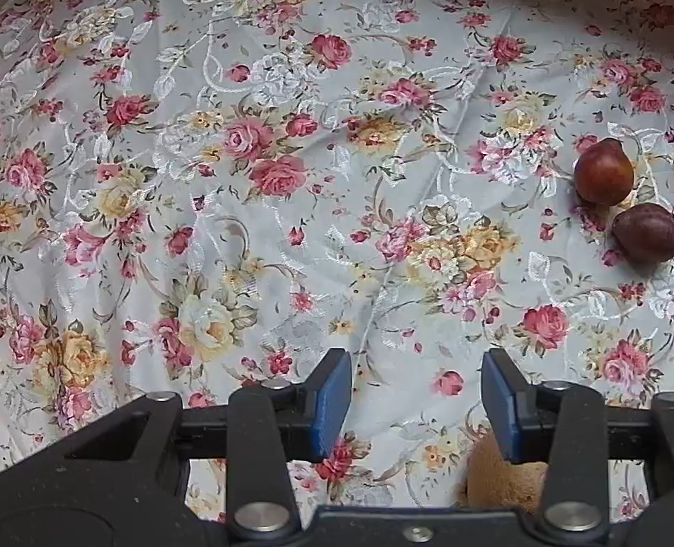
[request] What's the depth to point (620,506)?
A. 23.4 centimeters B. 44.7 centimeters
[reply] A. 23.4 centimeters
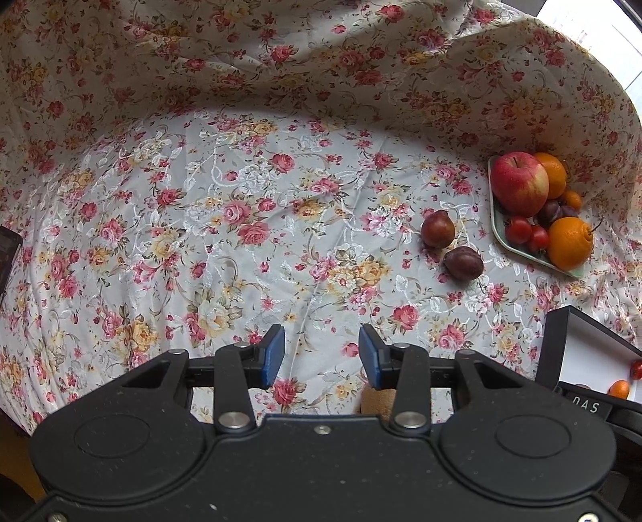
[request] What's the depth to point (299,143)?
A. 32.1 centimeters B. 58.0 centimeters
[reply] A. 32.1 centimeters
